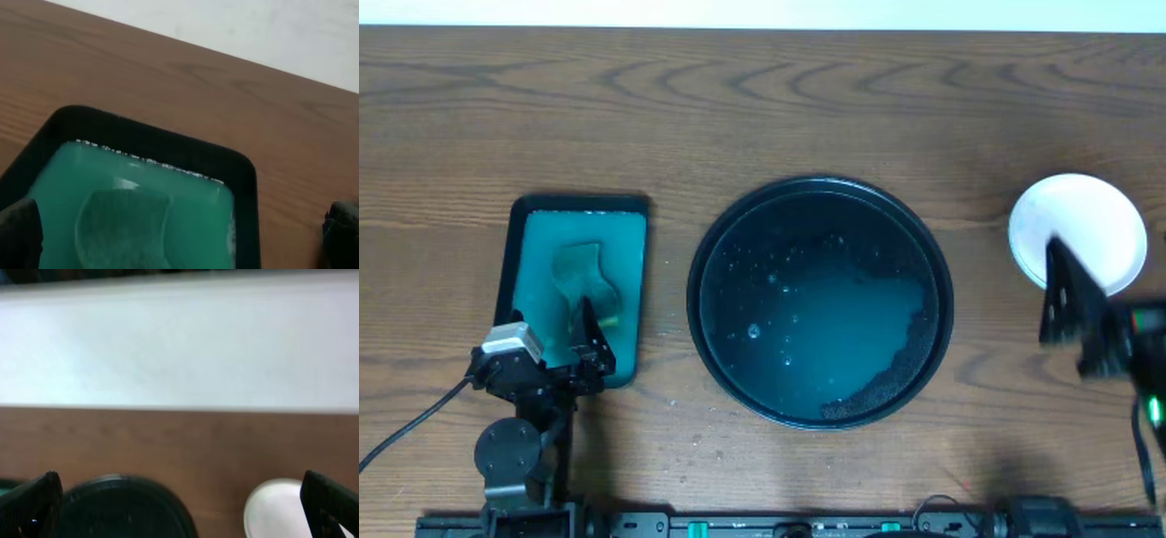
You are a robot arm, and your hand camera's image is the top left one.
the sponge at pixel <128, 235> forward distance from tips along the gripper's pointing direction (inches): 4.2
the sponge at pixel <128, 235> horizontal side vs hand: left
